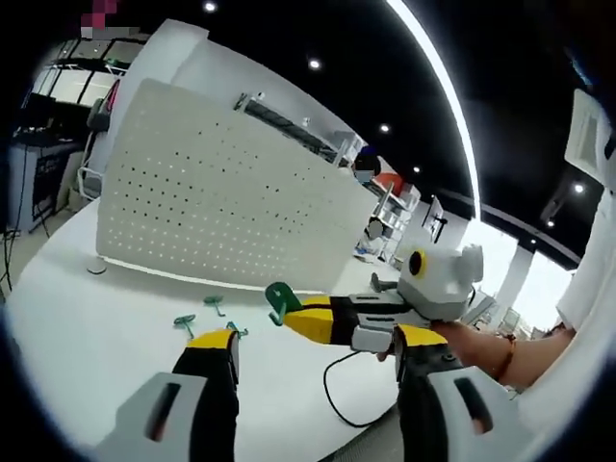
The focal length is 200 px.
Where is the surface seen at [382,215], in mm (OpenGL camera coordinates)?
(1450, 430, -4065)

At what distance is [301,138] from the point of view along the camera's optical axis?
2792 mm

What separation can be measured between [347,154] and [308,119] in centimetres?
88.5

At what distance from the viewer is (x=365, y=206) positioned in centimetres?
62.6

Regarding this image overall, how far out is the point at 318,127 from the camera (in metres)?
3.078

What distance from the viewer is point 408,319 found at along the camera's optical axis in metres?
0.157

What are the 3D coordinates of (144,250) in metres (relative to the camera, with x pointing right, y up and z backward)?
(-0.347, -0.031, -0.313)

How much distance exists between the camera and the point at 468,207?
4.384 meters

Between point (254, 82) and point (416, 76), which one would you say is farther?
point (254, 82)

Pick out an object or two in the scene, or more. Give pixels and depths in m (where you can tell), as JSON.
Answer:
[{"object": "white worktop", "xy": [87, 337]}, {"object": "red bracelet", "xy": [508, 357]}, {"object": "black cable", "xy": [325, 386]}, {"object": "white perforated pegboard panel", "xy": [218, 207], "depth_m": 0.380}]

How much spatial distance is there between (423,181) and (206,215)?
5564 mm

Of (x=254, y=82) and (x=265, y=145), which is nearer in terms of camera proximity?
(x=265, y=145)

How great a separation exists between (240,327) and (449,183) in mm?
5326

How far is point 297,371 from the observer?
304 millimetres

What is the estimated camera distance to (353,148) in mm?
2961

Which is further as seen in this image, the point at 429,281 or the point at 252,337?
the point at 252,337

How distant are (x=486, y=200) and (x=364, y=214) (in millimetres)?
5023

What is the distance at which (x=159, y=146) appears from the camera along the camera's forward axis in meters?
0.263
